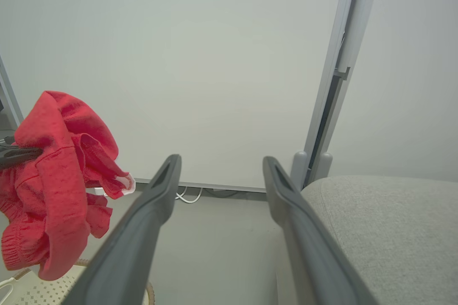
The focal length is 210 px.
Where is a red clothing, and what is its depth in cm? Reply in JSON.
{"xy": [35, 191], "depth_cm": 17.2}
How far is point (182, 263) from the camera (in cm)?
57.5
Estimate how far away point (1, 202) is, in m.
0.18
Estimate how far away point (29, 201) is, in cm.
17.1
